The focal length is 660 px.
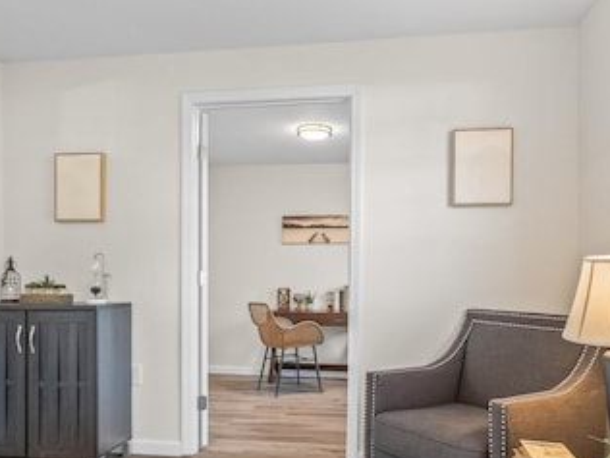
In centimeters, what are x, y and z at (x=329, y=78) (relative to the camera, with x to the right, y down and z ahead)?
(12, -83, 377)

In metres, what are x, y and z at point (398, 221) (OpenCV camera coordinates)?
(0.50, -0.03, 3.65)

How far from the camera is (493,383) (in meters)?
3.11

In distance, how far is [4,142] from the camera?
397 cm

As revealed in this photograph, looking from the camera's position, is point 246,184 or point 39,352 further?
point 246,184

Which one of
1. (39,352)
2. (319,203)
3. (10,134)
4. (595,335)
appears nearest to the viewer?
(595,335)

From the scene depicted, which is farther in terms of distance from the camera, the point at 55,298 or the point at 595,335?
the point at 55,298

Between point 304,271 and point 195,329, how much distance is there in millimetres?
3339

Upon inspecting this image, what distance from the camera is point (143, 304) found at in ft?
12.5

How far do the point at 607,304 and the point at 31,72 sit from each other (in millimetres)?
3396

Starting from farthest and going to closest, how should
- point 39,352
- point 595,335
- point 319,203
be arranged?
point 319,203, point 39,352, point 595,335

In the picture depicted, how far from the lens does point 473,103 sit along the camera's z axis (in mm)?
3670

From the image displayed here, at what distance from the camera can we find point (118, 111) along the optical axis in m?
3.90

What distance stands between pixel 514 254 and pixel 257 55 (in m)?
1.79

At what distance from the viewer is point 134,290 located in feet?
12.5

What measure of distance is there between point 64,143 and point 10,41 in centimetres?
63

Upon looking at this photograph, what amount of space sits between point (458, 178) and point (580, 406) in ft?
4.64

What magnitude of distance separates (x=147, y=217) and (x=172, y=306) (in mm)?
544

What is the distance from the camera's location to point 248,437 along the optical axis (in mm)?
4188

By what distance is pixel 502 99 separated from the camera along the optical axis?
12.0ft

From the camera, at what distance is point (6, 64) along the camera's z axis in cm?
400

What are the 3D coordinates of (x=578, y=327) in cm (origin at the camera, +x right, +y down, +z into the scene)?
(93, 34, 231)

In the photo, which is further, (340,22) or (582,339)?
(340,22)
